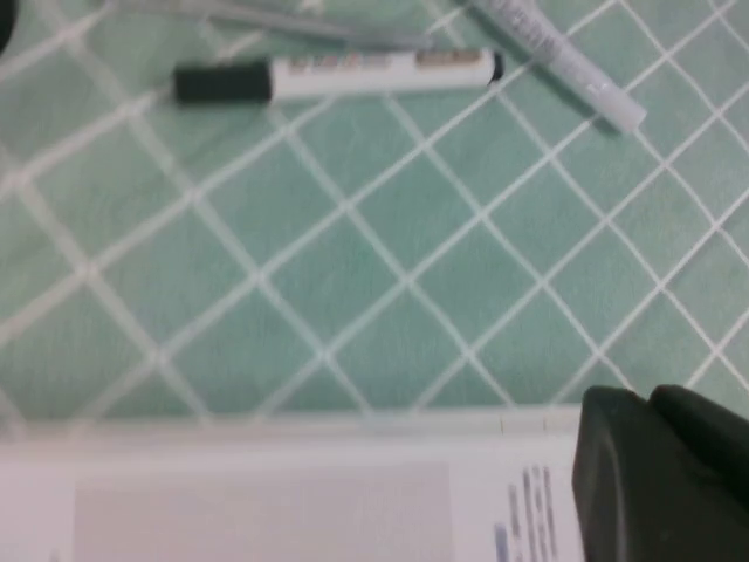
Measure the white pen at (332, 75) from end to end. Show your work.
Real span ≈ 13.6 cm
Opposite edges: (175, 87), (501, 63)
Span in the image = √((501 - 175)² + (87 - 63)²) = 327 px
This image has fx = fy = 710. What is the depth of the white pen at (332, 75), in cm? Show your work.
Depth = focal length · real span / span in the image = 710 · 13.6 / 327 = 29.5 cm
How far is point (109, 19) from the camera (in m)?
0.273
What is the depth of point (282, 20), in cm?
29.3
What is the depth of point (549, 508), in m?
0.266
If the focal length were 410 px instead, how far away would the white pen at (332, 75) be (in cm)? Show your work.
Depth = focal length · real span / span in the image = 410 · 13.6 / 327 = 17.1 cm
